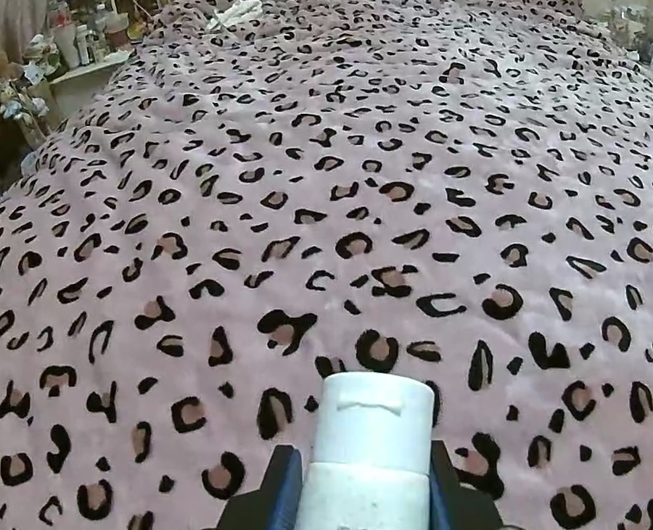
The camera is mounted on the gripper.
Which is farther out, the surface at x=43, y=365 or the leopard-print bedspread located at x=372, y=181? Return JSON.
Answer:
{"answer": "leopard-print bedspread located at x=372, y=181"}
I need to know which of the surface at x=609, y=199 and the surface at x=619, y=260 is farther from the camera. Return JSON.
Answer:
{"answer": "surface at x=609, y=199"}
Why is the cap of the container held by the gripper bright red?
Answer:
The cap of the container is not red; it is white.
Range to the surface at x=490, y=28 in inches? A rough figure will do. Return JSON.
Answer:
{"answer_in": 42}
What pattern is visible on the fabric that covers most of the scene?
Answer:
The fabric bears a leopard-spot pattern of dark, irregular rings and patches on a pale pink ground.
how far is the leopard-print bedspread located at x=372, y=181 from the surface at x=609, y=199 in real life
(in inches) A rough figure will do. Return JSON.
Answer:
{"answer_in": 11}
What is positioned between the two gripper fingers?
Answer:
A white container with a cap
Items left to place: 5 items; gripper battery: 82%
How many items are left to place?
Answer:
There are 5 items left to place.
